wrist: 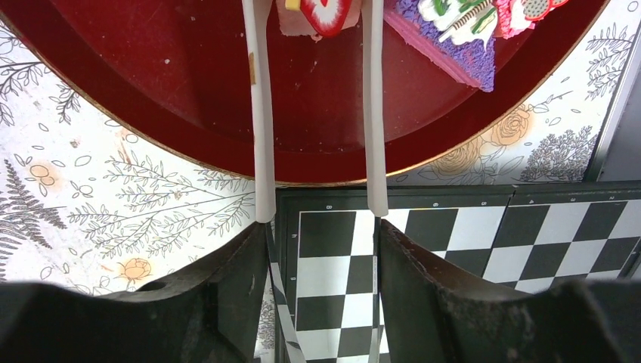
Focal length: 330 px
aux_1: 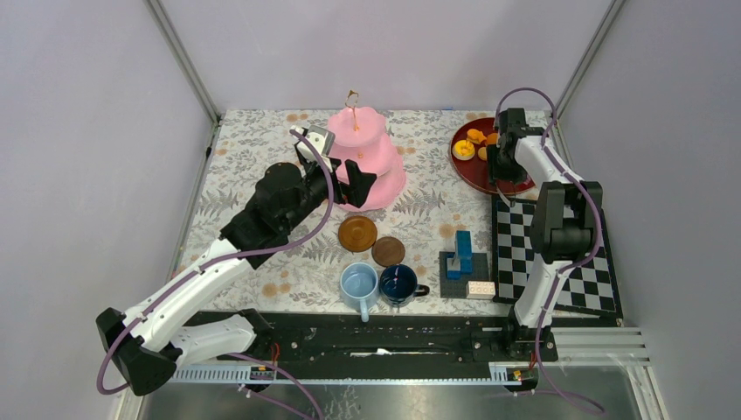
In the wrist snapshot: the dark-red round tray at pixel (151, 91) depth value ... 16.9 centimetres.
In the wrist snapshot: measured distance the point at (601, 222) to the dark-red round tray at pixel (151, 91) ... 32.5 centimetres.
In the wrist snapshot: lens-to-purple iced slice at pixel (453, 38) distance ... 14.8 centimetres.
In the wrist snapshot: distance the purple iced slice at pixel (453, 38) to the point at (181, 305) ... 15.2 centimetres.
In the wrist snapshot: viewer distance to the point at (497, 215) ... 22.7 centimetres.
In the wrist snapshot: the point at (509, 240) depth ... 24.0 centimetres.
